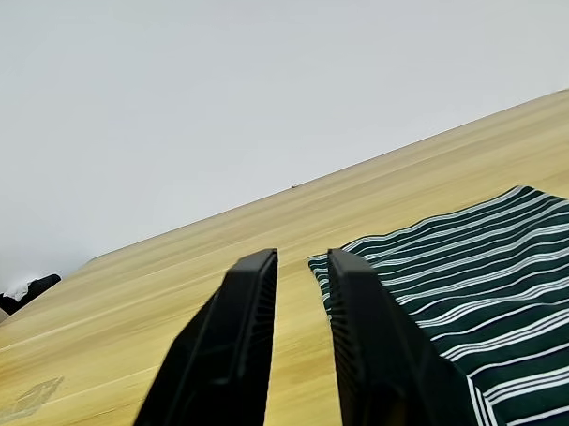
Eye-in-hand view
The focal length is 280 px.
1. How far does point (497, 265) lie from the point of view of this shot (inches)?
About 10 inches
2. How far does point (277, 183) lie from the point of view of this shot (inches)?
About 30 inches
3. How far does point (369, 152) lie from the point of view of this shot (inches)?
About 29 inches
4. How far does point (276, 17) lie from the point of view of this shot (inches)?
About 25 inches
